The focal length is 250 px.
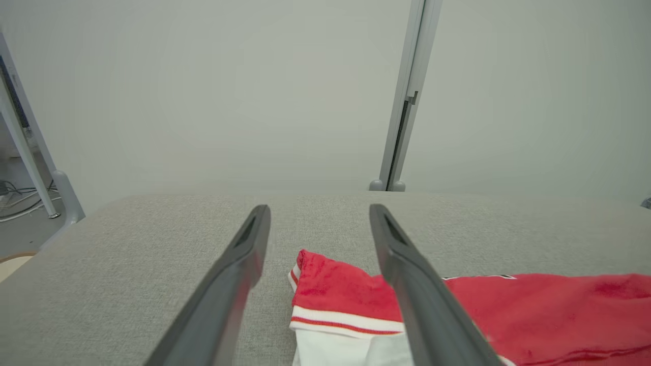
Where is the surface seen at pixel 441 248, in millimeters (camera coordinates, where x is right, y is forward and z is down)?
(139, 304, 67)

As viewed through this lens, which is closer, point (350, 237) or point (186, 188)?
point (350, 237)

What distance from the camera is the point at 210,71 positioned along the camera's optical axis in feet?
2.03

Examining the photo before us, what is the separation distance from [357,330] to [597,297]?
0.24 meters

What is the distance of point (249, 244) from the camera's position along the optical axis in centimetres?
8.1

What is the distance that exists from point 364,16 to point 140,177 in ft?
2.54

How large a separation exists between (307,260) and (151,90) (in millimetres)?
683

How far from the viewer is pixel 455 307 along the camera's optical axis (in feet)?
0.21

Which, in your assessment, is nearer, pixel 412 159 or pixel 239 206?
pixel 239 206

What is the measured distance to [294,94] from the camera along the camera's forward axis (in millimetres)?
658

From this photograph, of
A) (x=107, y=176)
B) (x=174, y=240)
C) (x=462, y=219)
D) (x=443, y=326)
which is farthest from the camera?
(x=107, y=176)

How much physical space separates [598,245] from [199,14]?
0.88 meters

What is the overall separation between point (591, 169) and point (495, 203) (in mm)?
698

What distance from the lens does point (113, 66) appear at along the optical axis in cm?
59.3

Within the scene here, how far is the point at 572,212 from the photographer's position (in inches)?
17.29

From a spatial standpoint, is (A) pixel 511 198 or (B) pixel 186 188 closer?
(A) pixel 511 198

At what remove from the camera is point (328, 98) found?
2.188 ft

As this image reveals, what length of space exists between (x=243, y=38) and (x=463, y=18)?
53.5 cm

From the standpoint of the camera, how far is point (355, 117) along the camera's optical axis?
27.43 inches

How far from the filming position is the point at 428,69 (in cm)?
64.2

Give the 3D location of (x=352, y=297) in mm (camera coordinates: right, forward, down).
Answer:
(20, 207, 87)

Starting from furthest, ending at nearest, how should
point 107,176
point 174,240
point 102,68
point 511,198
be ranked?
point 107,176 → point 102,68 → point 511,198 → point 174,240

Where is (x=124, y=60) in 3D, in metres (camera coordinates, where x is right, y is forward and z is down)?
(-0.507, 0.589, -0.330)
